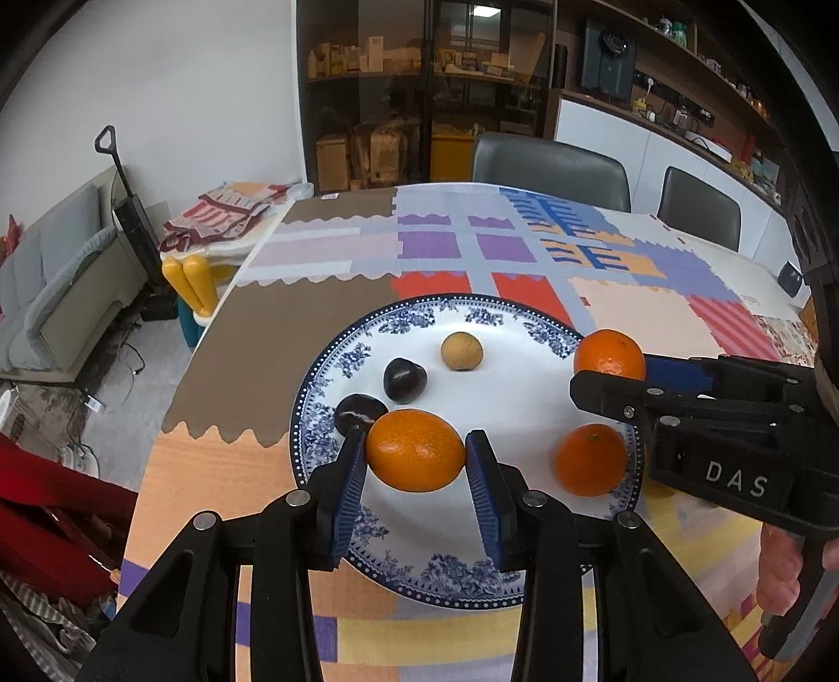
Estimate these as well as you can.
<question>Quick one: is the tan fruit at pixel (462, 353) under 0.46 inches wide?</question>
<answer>nope</answer>
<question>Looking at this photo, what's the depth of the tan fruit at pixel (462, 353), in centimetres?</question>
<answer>The tan fruit at pixel (462, 353) sits about 20.4 centimetres away.</answer>
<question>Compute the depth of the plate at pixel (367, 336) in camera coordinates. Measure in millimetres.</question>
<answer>About 226 millimetres from the camera.</answer>
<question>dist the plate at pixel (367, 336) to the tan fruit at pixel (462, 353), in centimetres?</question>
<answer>The distance is about 6.8 centimetres.</answer>
